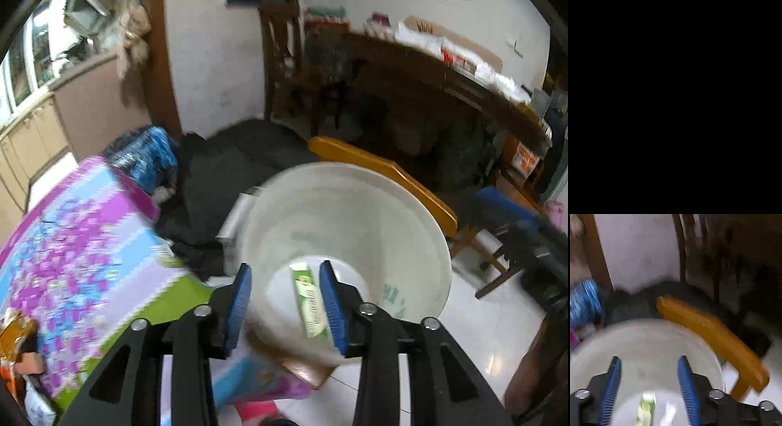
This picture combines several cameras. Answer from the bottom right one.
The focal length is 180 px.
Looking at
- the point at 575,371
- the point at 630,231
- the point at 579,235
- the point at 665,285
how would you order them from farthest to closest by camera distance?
1. the point at 665,285
2. the point at 630,231
3. the point at 579,235
4. the point at 575,371

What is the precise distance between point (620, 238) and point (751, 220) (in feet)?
3.02

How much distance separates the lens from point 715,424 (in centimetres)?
6.5

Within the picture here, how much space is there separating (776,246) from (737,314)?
594 mm

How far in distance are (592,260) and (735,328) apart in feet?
3.55

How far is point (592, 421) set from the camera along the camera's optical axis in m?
0.06

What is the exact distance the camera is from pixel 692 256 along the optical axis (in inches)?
60.44

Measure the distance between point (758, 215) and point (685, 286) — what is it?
88.7 centimetres

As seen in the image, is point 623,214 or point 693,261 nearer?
point 623,214

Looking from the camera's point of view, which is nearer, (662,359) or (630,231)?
(662,359)

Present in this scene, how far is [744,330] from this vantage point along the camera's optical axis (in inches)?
37.73

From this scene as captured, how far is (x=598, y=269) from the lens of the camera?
1.13 metres

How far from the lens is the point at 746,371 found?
9.14 inches

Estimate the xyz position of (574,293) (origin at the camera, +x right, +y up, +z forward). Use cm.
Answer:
(-61.0, 16.3, 92.1)

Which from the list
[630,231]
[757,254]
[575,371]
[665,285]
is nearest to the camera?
[575,371]

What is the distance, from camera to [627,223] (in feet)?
3.43

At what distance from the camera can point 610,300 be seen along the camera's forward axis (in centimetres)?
109.1

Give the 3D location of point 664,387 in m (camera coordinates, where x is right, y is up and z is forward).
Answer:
(-0.023, -0.160, 0.392)

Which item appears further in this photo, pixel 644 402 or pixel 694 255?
pixel 694 255

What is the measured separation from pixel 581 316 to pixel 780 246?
1047 millimetres

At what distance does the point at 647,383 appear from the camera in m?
0.39

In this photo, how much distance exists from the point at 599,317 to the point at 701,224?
119.7 cm

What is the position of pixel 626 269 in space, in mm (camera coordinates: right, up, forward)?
(-356, 368, 1205)
